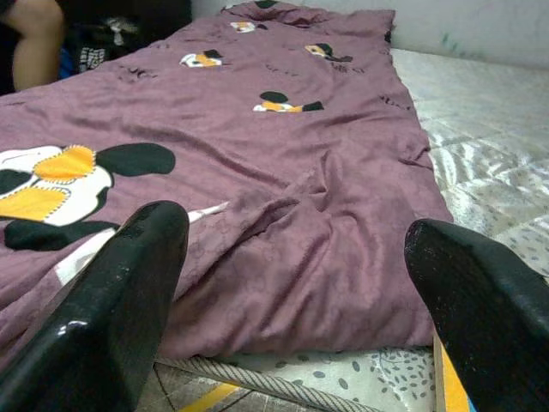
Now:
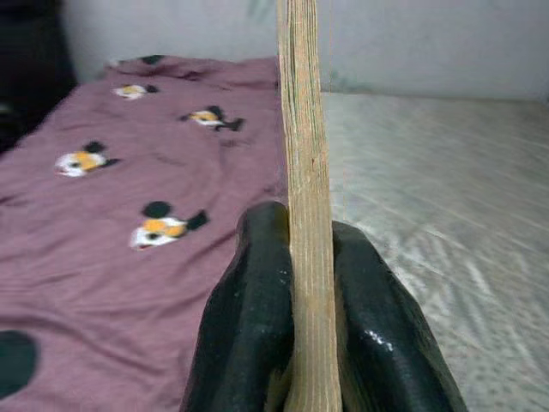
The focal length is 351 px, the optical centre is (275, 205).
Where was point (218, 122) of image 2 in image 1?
[327, 55]
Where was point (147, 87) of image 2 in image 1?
[259, 25]
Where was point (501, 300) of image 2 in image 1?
out of view
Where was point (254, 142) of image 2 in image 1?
[365, 70]
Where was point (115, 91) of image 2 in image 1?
[229, 24]
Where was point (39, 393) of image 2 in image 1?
[176, 181]
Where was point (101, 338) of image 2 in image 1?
[231, 156]
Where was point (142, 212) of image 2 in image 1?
[260, 96]
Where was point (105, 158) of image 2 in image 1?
[223, 62]
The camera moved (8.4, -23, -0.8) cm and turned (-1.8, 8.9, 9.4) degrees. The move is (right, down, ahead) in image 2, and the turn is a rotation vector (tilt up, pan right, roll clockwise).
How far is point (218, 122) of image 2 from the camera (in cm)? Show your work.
Same point in image 1: (327, 55)
Lens distortion: small
Without the rotation = (327, 55) rotated by (1.8, -8.9, -9.4) degrees = (246, 41)
Disparity in y = 41 - 122 = -81 px
Pixels from centre = 41 - 205 = -164 px
Depth = (focal length * move down - pixels from centre * move ahead) / disparity = (351 * (-23) - (-164) * (-0.8)) / (-81) = (-8073 - 131.2) / (-81) = -8204.2 / (-81) = 101.3 cm
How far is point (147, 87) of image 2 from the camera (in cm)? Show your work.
Same point in image 1: (259, 25)
Lens distortion: small
Without the rotation = (259, 25) rotated by (1.8, -8.9, -9.4) degrees = (171, 16)
Disparity in y = 16 - 87 = -71 px
Pixels from centre = 16 - 205 = -189 px
Depth = (focal length * move down - pixels from centre * move ahead) / disparity = (351 * (-23) - (-189) * (-0.8)) / (-71) = (-8073 - 151.2) / (-71) = -8224.2 / (-71) = 115.8 cm
